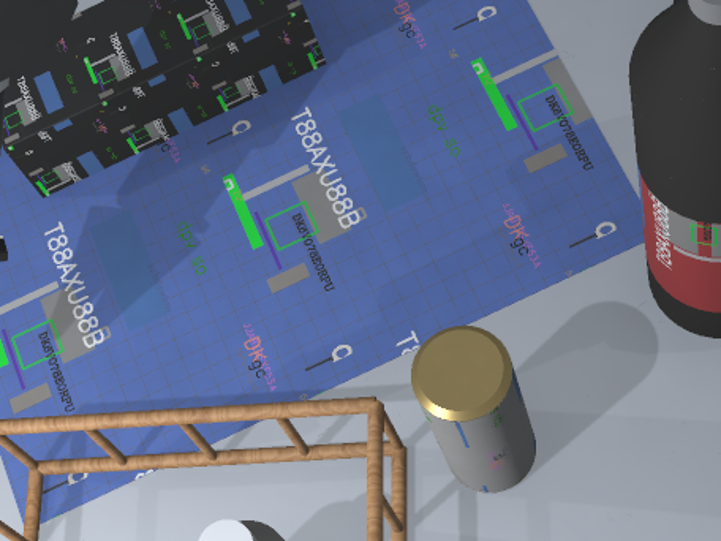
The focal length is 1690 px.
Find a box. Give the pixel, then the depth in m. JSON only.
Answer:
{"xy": [158, 62], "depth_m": 1.064}

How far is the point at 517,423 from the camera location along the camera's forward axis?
0.909 m

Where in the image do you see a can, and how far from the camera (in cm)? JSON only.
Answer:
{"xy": [475, 407], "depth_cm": 86.1}

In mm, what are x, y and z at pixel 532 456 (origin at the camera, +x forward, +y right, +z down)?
(969, 98, 107)

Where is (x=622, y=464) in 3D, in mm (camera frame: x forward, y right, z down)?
(972, 151, 112)

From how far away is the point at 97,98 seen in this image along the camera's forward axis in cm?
106.1

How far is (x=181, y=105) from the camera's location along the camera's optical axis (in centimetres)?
109.5

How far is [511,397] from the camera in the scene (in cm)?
87.7

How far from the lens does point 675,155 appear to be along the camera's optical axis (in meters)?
0.803

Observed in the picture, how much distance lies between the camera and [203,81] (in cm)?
108.3

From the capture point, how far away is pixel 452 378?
0.870 m

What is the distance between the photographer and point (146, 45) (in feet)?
3.514
